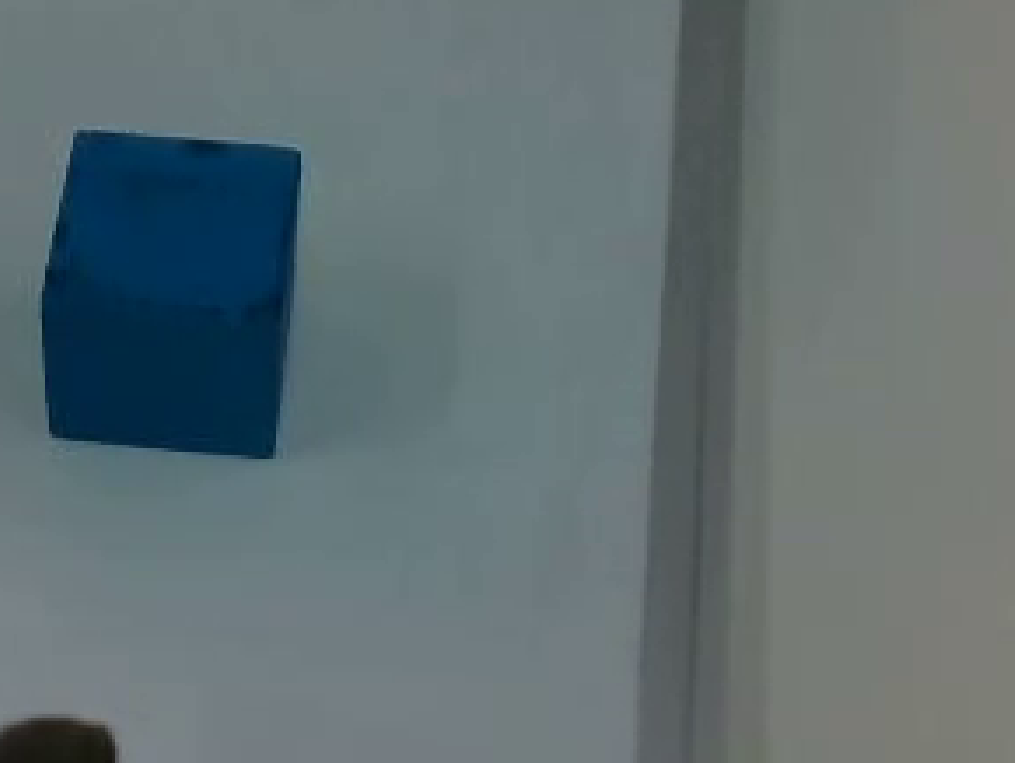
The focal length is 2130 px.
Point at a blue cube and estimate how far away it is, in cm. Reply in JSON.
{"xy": [173, 288], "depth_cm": 43.4}
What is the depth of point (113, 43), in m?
0.56
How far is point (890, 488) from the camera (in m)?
0.47
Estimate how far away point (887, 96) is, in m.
0.55
